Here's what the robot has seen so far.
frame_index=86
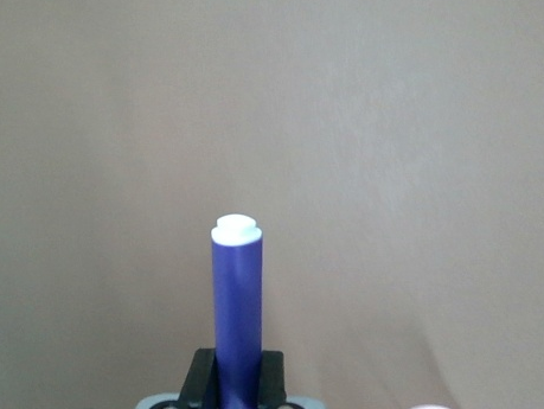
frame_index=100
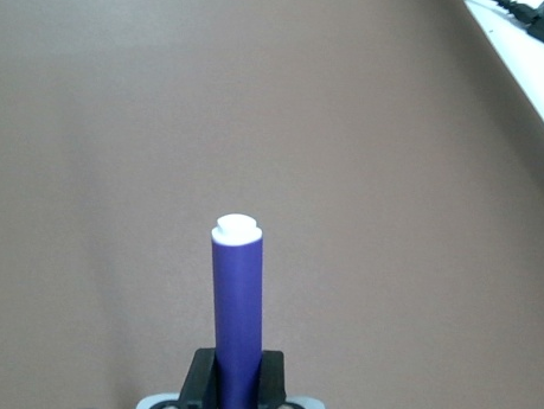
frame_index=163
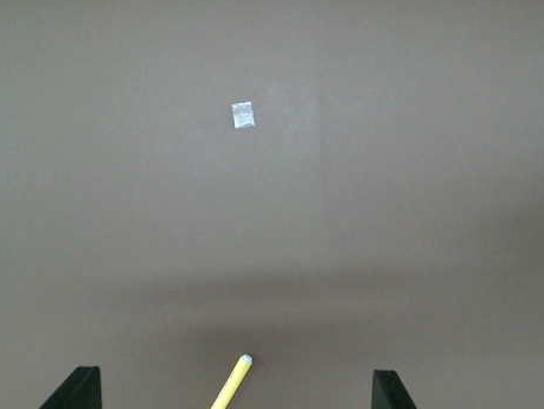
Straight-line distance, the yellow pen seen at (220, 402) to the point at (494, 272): 37.6 cm.
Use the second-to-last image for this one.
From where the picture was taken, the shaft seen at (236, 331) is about 14.3 cm away.
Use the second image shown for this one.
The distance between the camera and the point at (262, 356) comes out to 15.4 cm.
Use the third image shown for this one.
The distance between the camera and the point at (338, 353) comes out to 57.3 cm.
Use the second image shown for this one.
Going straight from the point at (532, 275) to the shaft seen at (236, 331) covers 35.7 cm.
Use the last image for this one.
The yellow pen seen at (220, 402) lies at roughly 57.0 cm from the camera.
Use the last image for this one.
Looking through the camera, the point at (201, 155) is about 55.8 cm away.
